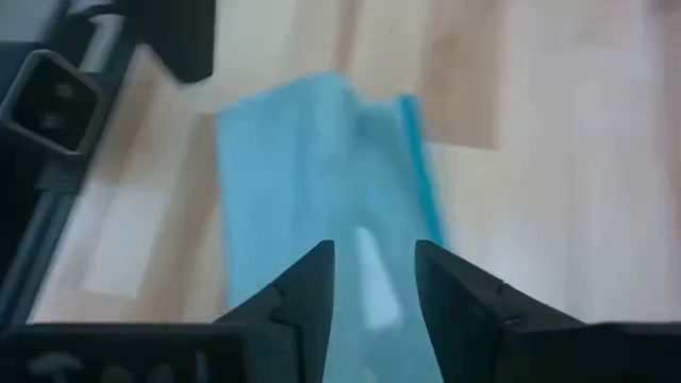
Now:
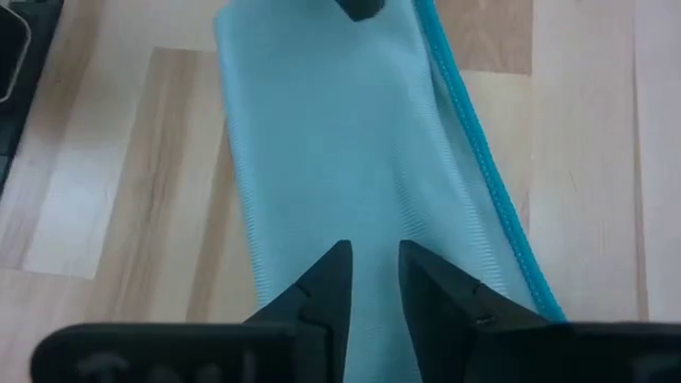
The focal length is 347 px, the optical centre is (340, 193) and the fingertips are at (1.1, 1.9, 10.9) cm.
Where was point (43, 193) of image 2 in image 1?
[99, 227]
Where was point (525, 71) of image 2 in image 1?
[491, 145]
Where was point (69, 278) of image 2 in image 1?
[117, 296]
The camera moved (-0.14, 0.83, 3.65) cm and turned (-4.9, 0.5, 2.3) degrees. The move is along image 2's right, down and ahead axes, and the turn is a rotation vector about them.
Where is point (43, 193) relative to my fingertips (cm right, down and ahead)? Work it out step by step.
Match in image 1: (99, 227)
Lens distortion: small
With the camera's turn undone = (99, 227) rotated by (4.9, -0.5, -2.3) degrees = (97, 207)
Shift in x = 97 − 43 = 54 px
Pixels from centre = 97 − 340 = -243 px
Depth = (focal length × move right − pixels from centre × move ahead) / shift = (347 × (-0.14) − (-243) × 3.65) / 54 = (-48.58 − (-886.95)) / 54 = 838.37 / 54 = 15.5 cm
Right of the camera ≈ -13.5 cm
Down from the camera ≈ 0.0 cm
Offset = (right, down, depth) − fingertips = (-13.5, 0.0, 15.5) − (1.1, 1.9, 10.9) = (-14.6, -1.9, 4.6) cm
Between the fingers? no
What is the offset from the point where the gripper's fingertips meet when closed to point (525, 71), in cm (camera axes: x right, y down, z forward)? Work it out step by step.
Match in image 1: (491, 145)
Lens distortion: small
With the camera's turn undone = (491, 145) rotated by (4.9, -0.5, -2.3) degrees = (487, 108)
Shift in x = 487 − 525 = -38 px
Pixels from centre = 487 − 340 = 147 px
Depth = (focal length × move right − pixels from centre × move ahead) / shift = (347 × (-0.14) − 147 × 3.65) / (-38) = (-48.58 − 536.55) / (-38) = -585.13 / (-38) = 15.4 cm
Right of the camera = (x − centre x) × depth / focal length = (525 − 340) × 15.4 / 347 = 8.2 cm
Down from the camera = (y − centre y) × depth / focal length = (71 − 193) × 15.4 / 347 = -5.4 cm
Offset = (right, down, depth) − fingertips = (8.2, -5.4, 15.4) − (1.1, 1.9, 10.9) = (7.1, -7.3, 4.5) cm
Between the fingers? no
